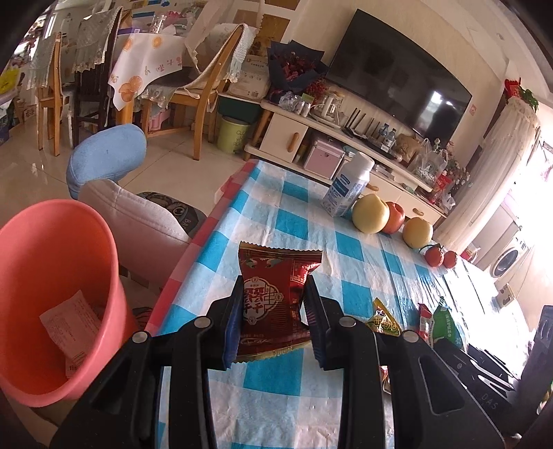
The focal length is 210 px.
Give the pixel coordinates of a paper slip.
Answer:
[72,324]

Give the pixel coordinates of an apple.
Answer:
(395, 218)

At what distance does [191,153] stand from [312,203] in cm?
119.6

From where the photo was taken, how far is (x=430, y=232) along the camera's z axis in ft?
1.40

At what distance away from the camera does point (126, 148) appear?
0.40 meters

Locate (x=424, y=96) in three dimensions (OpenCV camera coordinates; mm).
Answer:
(1171, -1058, 1145)

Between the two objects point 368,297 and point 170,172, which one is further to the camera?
point 170,172

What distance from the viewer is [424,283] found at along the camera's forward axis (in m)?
0.37

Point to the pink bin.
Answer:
(52, 276)

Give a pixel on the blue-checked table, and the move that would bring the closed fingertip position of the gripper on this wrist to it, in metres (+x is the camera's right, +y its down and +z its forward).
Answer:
(311, 228), offset (0.057, -0.036, 0.231)

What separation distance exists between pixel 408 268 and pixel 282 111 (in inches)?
46.11

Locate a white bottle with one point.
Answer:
(349, 187)

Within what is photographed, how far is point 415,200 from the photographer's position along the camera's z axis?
145.6cm

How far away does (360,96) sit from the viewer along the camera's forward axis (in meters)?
1.28

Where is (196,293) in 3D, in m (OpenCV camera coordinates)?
(-0.082, 0.066, 0.198)

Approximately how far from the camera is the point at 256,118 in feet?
4.34

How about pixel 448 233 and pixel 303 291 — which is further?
pixel 448 233

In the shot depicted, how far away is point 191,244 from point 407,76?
5.962 ft

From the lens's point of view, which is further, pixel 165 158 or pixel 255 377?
pixel 165 158

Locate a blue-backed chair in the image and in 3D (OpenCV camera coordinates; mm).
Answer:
[106, 155], at (-383, -165, 341)

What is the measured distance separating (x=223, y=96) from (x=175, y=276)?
142.6cm

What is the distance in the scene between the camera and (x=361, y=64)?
1.10 meters

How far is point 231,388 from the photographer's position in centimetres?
14.5
